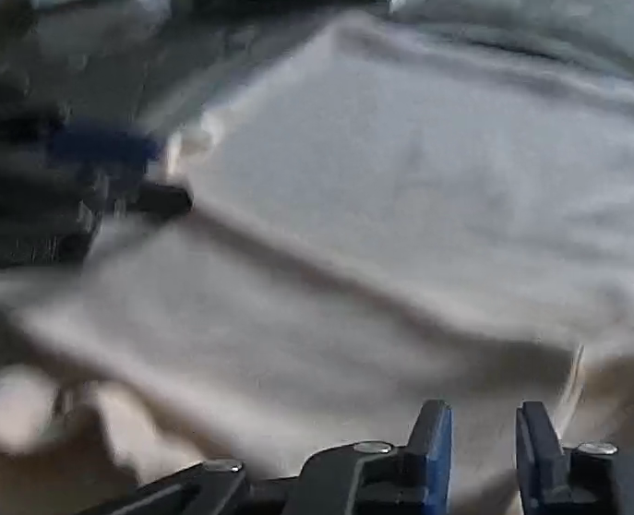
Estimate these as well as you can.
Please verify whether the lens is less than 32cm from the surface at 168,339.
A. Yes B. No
A
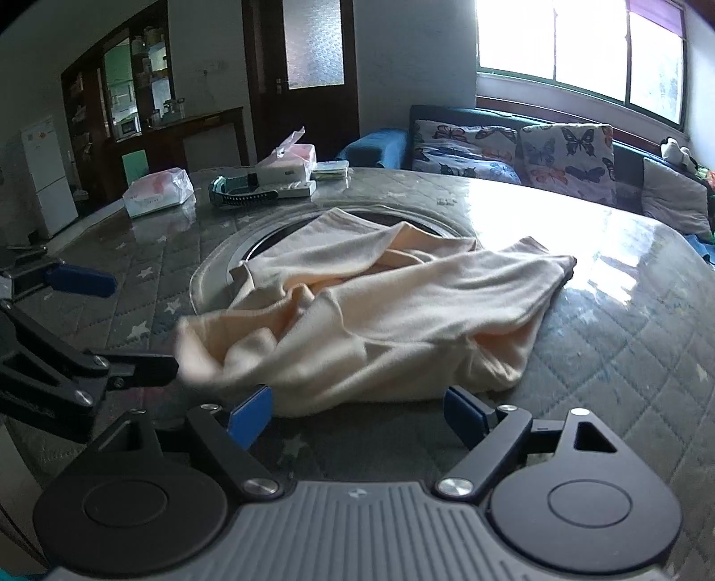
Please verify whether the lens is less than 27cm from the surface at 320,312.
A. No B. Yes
B
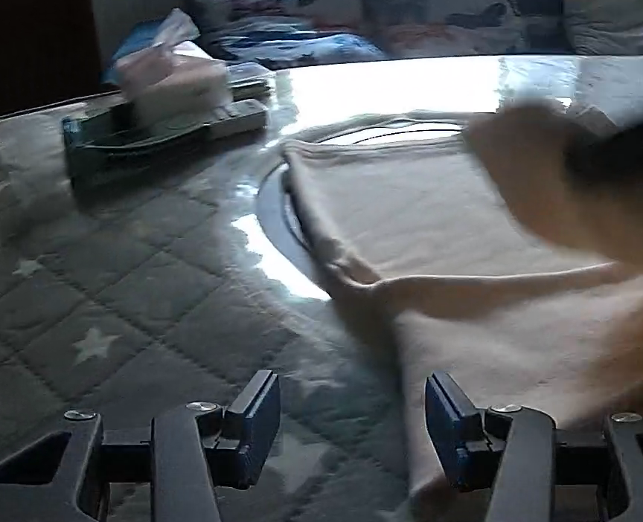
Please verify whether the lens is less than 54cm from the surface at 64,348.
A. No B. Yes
B
